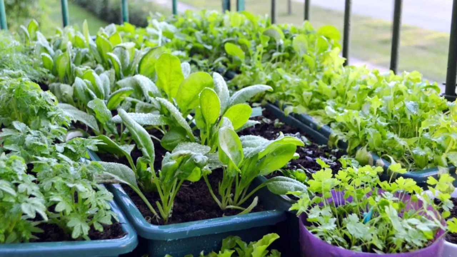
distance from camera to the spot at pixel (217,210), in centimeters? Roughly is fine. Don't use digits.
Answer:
One hundred five centimetres
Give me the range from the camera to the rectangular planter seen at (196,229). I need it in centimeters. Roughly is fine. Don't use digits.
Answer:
Ninety-six centimetres
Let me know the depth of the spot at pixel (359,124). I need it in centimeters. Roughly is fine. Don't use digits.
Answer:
One hundred fourteen centimetres
